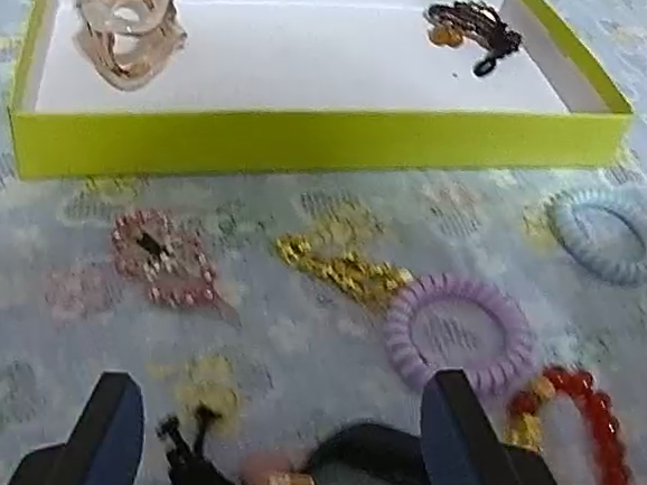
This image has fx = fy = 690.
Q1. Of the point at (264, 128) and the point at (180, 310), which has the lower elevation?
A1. the point at (180, 310)

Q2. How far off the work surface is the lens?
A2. approximately 18.9 cm

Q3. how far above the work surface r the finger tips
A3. approximately 7.3 cm

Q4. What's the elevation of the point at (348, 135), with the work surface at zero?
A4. approximately 1.9 cm

